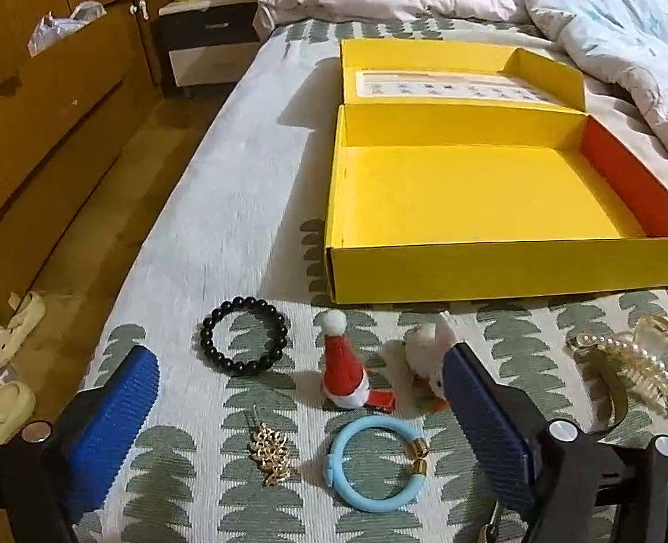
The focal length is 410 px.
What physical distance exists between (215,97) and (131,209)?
2.520 ft

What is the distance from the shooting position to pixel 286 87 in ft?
1.979

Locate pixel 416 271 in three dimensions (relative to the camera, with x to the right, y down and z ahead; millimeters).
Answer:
(57, 0, 279)

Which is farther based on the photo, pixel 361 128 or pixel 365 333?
pixel 361 128

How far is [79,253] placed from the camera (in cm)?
99.5

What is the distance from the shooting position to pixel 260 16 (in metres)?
0.974

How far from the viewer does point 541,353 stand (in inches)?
10.88

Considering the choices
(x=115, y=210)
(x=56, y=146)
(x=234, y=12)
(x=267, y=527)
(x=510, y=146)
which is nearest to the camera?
(x=267, y=527)

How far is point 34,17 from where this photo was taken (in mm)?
739

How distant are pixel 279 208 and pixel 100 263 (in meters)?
0.821

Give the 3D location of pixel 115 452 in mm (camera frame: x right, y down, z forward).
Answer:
(-50, 44, 81)

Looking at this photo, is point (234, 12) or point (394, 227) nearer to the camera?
point (394, 227)

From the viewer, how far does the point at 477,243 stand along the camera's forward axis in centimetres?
26.1

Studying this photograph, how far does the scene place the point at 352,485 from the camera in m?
0.215

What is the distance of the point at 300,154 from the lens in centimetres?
45.0

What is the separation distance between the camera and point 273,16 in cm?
95.6

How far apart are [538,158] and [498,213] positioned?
0.145m

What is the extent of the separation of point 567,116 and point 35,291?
1.232m

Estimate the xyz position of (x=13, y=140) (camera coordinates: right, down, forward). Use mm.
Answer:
(-655, -260, 619)

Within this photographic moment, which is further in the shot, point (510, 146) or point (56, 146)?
point (56, 146)

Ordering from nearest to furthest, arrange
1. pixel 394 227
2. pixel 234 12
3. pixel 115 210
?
pixel 394 227
pixel 115 210
pixel 234 12

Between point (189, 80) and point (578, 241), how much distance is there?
1.720 metres

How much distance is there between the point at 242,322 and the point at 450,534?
0.208 meters
